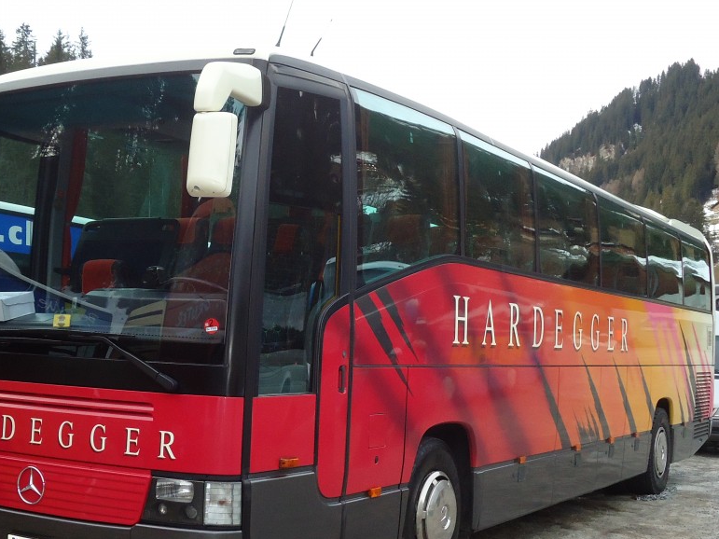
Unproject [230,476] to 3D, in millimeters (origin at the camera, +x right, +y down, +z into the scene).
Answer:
(-617, 990, 4634)

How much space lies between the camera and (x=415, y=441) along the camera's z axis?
6226 millimetres

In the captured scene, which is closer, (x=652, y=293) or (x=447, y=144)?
(x=447, y=144)

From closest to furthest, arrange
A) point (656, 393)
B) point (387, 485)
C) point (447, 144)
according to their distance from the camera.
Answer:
point (387, 485) → point (447, 144) → point (656, 393)

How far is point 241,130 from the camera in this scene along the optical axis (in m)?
4.94

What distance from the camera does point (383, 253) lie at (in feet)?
19.5

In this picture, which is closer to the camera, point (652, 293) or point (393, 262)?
point (393, 262)

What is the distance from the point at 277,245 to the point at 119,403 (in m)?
1.12

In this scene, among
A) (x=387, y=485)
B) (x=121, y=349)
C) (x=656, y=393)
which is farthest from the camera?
(x=656, y=393)

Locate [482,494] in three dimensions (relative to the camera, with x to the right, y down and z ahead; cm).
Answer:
(90, 165, 718)

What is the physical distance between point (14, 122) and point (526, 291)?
4367mm

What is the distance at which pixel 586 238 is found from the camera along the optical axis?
9.72 m

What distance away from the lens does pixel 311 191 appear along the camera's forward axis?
5280 mm

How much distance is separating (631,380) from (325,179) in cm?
641

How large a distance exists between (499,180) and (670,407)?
226 inches

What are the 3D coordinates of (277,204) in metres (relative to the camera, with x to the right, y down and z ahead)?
(-0.42, -0.33, 5.02)

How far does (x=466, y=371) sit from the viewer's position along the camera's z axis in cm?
701

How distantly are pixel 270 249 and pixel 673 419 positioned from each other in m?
8.93

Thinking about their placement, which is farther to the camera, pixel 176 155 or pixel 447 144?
pixel 447 144

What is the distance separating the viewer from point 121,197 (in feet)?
17.0

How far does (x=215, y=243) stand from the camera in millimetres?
4838

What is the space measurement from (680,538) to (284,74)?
19.9ft

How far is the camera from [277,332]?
195 inches
